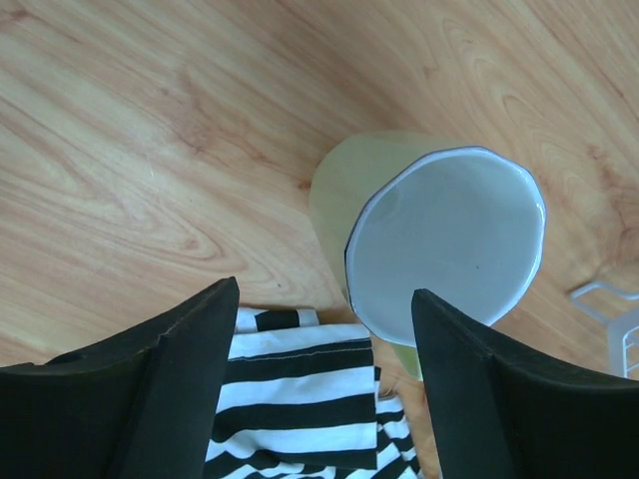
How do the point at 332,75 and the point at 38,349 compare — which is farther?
the point at 38,349

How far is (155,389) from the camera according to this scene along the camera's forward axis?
0.081 meters

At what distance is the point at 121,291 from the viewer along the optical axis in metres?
0.238

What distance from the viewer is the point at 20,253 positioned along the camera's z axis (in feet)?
0.713

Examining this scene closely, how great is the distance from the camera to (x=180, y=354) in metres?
0.094

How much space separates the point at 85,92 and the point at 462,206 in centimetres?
19.6

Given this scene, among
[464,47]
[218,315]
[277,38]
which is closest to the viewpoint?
[218,315]

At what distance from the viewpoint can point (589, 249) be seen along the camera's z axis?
0.312 meters

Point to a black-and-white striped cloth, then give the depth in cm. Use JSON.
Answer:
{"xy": [300, 399], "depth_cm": 26.4}

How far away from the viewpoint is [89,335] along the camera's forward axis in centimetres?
24.4

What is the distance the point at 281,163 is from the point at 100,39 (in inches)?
4.26

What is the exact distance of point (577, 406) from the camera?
0.052 meters

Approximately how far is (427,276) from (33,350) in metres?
0.242

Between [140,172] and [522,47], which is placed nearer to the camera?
[140,172]

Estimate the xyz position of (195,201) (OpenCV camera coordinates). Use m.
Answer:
(-0.077, -0.025, 0.228)

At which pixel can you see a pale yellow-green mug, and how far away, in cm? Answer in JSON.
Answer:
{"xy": [439, 239], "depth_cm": 20.0}

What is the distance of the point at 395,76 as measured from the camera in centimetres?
22.7

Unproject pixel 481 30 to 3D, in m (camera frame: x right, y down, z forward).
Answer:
(0.093, -0.126, 0.229)

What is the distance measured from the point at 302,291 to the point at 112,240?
4.76 inches
